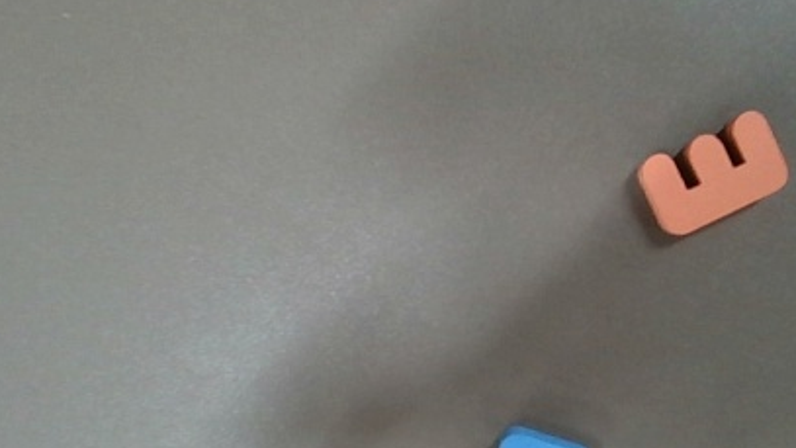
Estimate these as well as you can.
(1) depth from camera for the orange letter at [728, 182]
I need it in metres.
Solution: I'd say 0.181 m.
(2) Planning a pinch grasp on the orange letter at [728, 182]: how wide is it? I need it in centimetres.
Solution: Probably around 2.0 cm.
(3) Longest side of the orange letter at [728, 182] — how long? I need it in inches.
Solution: 1.3 in end to end.
